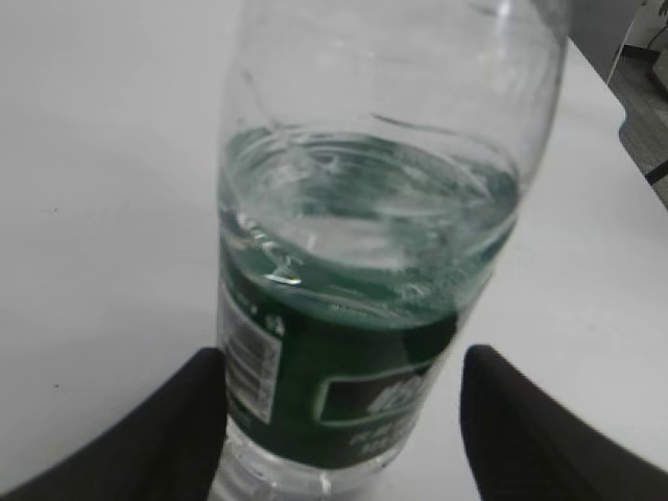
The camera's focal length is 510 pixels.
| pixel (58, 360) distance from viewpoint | 16.3cm |
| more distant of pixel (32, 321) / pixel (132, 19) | Pixel (132, 19) |
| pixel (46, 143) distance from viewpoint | 23.9cm |
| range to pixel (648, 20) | 216.4cm |
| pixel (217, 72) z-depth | 31.7cm |
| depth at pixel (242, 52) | 34.5cm |
